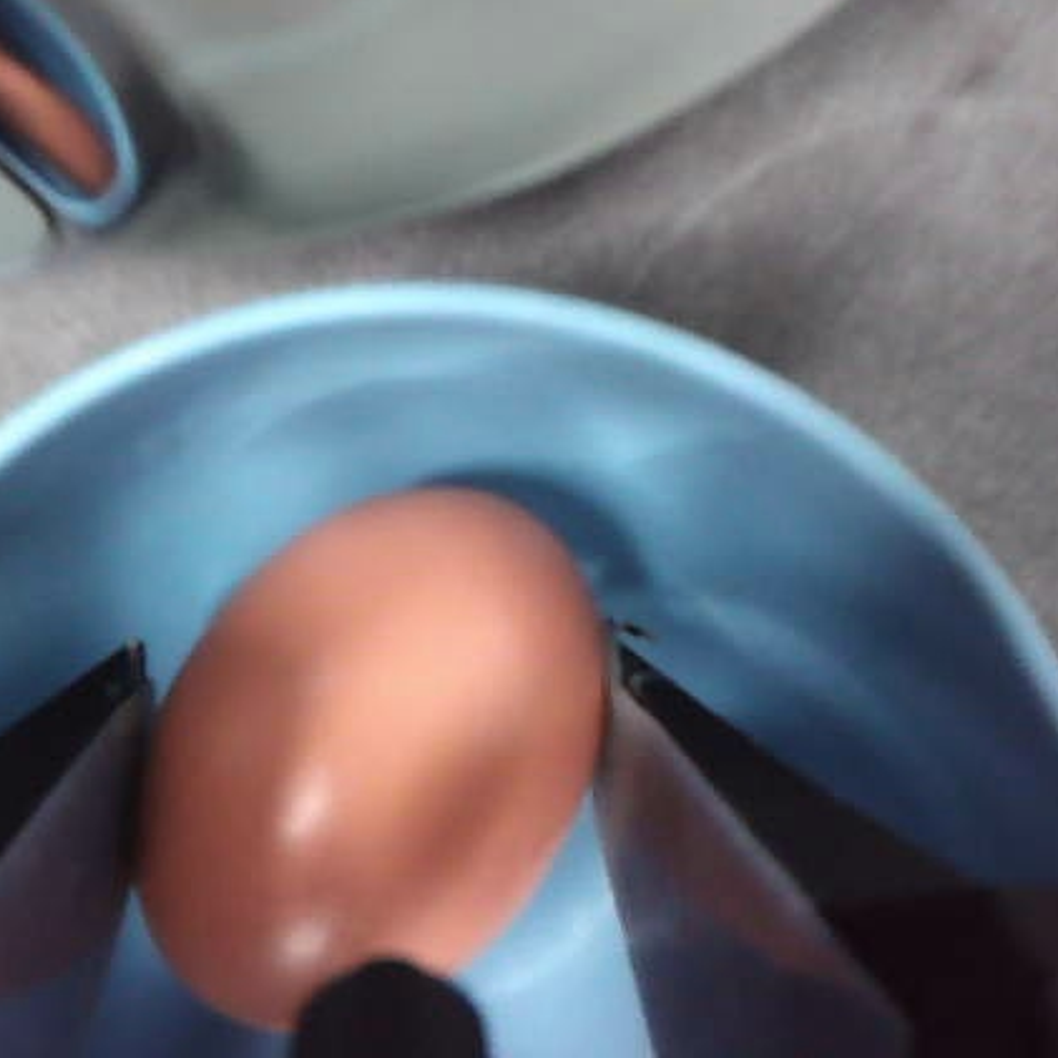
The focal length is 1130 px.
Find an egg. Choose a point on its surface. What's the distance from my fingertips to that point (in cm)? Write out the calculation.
Where the fingertips would meet: at (370, 670), depth ≈ 13.4 cm
Egg: at (373, 732), depth ≈ 10.2 cm
Ahead = object depth − fingertip depth = 10.2 − 13.4 = -3.2 cm
Right of the fingertips ≈ 0.0 cm
Down from the fingertips ≈ -0.1 cm
Distance = √(ahead² + right² + down²) = √((-3.2)² + 0.0² + (-0.1)²) = 3.2 cm
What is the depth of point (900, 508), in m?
0.098
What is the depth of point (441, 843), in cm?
10.1
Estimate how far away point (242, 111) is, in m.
0.086
